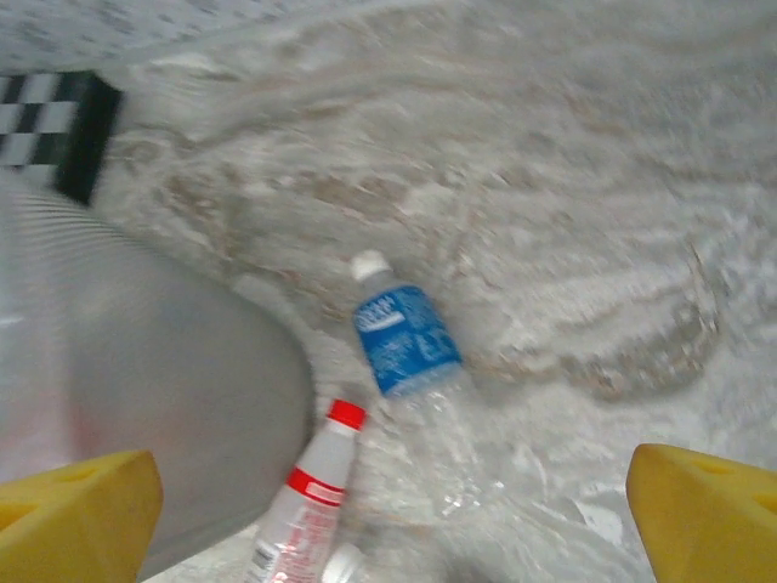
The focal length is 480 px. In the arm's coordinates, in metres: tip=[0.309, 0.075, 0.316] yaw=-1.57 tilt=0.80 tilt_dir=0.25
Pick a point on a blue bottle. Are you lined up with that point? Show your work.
Blue bottle: pixel (404, 340)
Where the gripper would land if it went straight down: (491, 455)
Offset right in the image ≈ -0.052 m
Offset up in the image ≈ 0.080 m
Image right, in the arm's axes = (cos(yaw), sin(yaw)) = (cos(-1.57), sin(-1.57)) = (0.001, -1.000)
Image up, in the arm's axes = (-sin(yaw), cos(yaw)) = (1.000, 0.001)
Move = offset right * image right + offset up * image up = -0.052 * (0.001, -1.000) + 0.080 * (1.000, 0.001) = (0.080, 0.052) m
Target = tip + move = (0.309, 0.075) + (0.080, 0.052) = (0.389, 0.127) m
Distance to move = sqrt(0.080^2 + 0.052^2) = 0.095 m
Lined up (within 0.02 m)? 0.095 >= 0.02, so no
